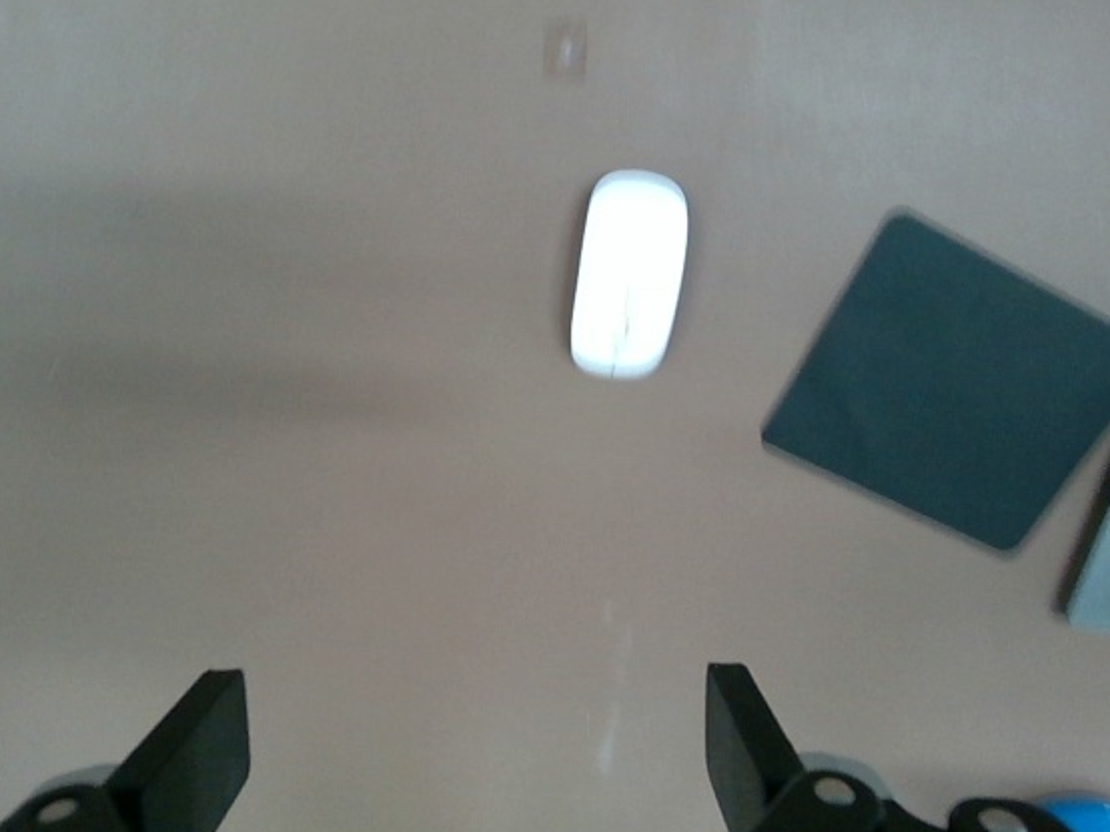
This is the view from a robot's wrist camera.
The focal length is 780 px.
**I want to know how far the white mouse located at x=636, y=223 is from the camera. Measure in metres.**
Approximately 0.429 m.

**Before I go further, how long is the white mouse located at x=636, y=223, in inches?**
Approximately 4.7 in.

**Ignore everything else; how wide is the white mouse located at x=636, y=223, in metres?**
Approximately 0.057 m.

